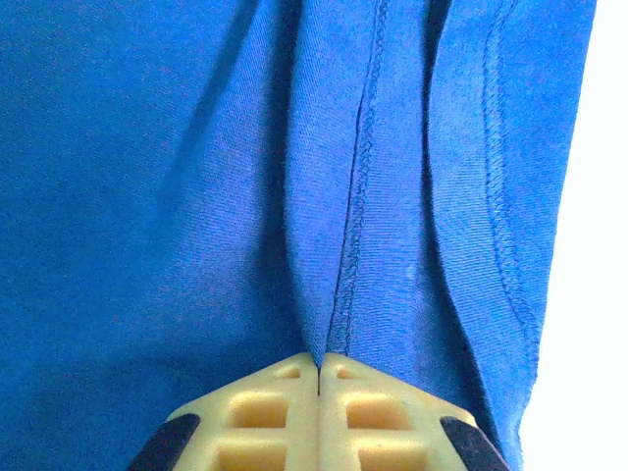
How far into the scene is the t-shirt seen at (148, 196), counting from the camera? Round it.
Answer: 0.10 metres.
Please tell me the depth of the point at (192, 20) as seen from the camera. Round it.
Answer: 0.10 metres.
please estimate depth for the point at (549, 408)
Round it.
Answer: 0.11 metres.
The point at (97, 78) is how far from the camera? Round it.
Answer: 0.10 metres.
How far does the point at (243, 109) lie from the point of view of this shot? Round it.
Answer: 0.10 metres.
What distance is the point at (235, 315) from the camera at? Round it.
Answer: 0.10 metres.
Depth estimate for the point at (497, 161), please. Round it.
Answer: 0.11 metres.
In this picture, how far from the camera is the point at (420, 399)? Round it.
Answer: 0.07 metres.
